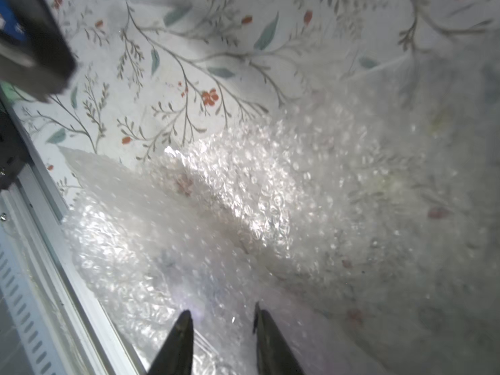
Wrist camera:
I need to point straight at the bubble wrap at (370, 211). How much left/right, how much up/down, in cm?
Right 9.2 cm, up 1.2 cm
